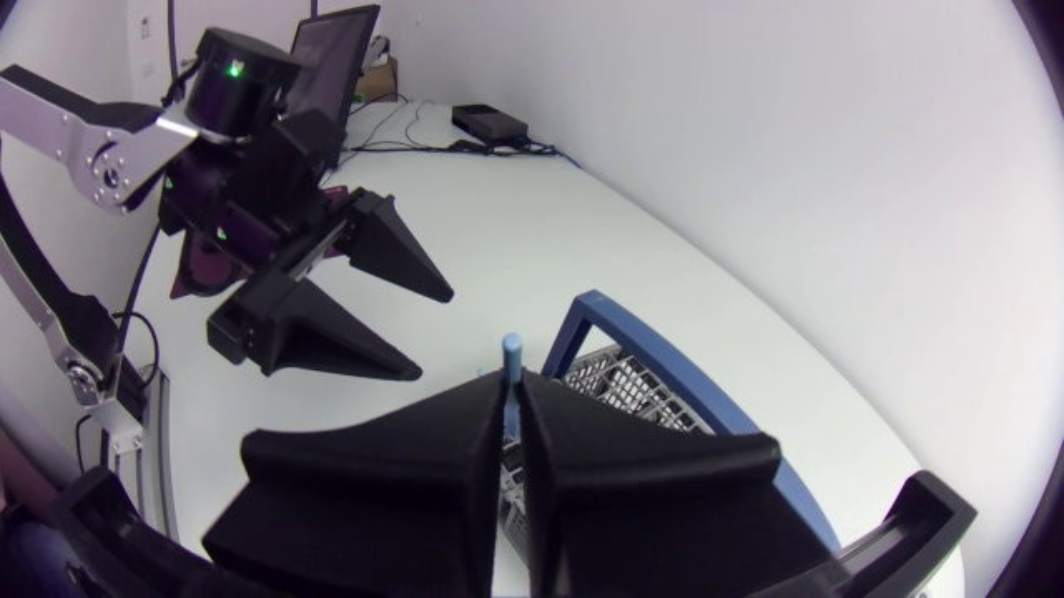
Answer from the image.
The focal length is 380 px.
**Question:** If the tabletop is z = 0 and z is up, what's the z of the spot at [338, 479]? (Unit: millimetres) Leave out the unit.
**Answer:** 297

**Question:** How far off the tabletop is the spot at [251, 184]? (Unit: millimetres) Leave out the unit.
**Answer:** 266

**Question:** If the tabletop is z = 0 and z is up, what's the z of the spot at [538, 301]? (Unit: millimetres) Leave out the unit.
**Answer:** 0

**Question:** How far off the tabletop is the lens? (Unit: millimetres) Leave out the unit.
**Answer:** 344

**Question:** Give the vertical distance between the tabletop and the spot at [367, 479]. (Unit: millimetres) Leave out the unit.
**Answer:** 298

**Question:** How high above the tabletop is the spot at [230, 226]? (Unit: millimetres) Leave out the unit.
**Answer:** 243

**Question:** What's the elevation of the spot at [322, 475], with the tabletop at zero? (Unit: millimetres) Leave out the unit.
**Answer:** 297

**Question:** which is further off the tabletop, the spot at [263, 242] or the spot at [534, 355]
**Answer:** spot at [263, 242]

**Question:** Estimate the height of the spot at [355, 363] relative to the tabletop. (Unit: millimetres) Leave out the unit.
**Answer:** 192

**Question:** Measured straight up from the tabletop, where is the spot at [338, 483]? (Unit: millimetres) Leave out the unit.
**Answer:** 296

